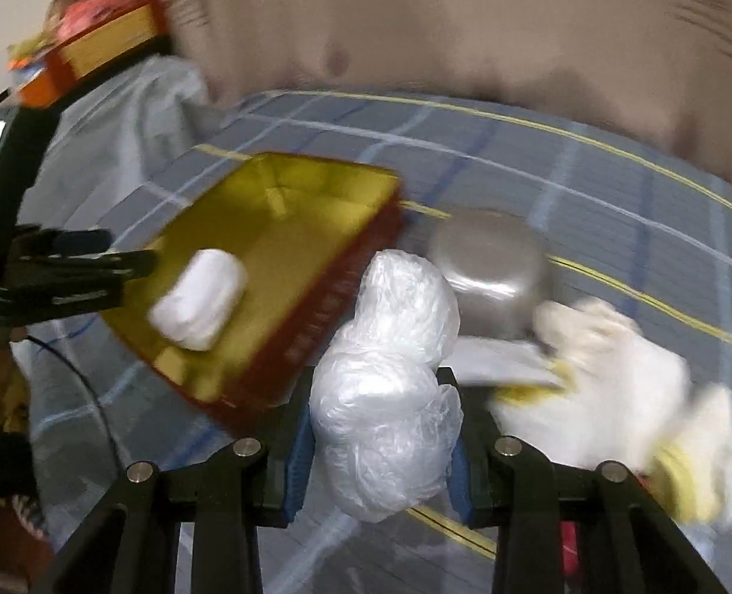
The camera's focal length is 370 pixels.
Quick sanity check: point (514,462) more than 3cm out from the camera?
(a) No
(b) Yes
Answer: b
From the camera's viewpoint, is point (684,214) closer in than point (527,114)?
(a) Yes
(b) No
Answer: a
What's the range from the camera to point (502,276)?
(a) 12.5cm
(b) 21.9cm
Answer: b
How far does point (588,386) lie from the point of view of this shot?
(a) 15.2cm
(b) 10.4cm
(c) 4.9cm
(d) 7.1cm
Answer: a
